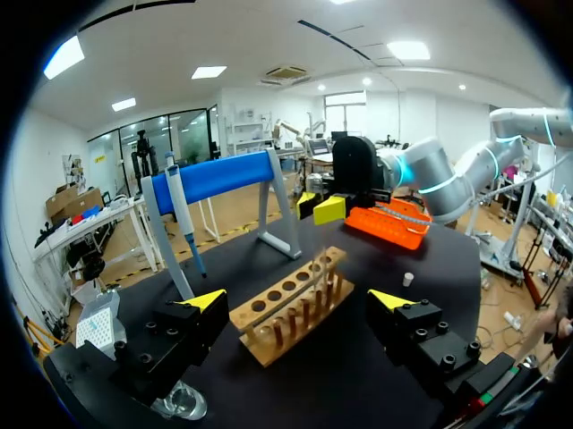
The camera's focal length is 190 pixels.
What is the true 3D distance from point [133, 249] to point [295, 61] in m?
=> about 3.99 meters
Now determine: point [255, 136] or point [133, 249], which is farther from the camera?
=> point [255, 136]
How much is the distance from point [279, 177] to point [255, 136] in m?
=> about 4.88 meters
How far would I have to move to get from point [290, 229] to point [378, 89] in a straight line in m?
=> about 5.71 meters
